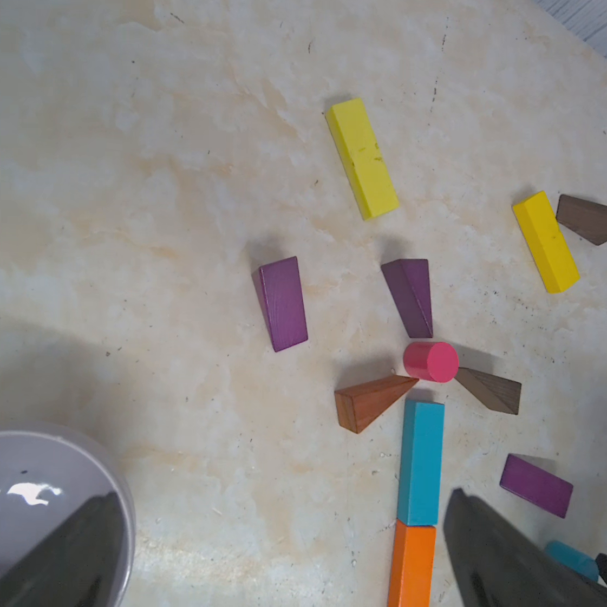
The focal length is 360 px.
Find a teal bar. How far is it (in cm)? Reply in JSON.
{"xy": [425, 416], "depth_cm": 29.4}
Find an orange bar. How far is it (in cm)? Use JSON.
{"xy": [414, 537], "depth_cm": 28.5}
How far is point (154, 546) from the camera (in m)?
0.240
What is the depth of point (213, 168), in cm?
27.1
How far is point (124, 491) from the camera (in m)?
0.182
